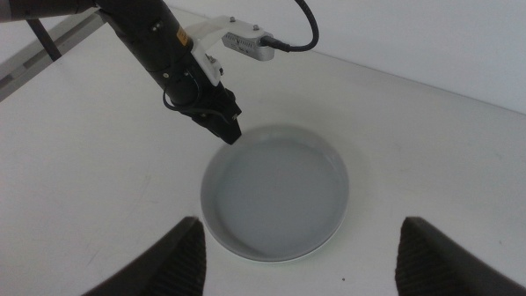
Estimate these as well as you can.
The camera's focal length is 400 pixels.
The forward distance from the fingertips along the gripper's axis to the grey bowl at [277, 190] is 36 centimetres.
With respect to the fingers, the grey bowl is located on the left.
